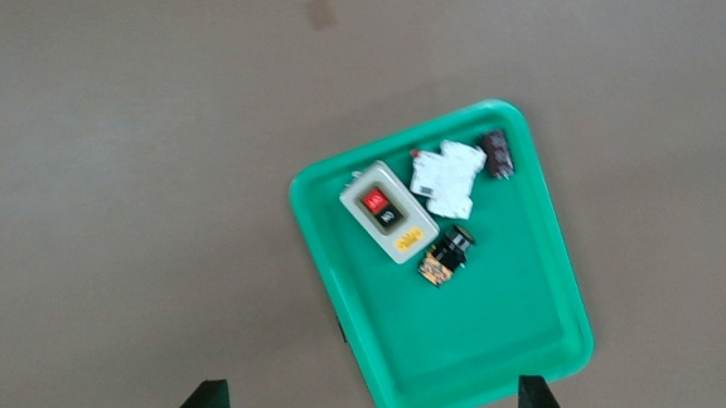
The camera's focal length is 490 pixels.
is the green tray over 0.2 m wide Yes.
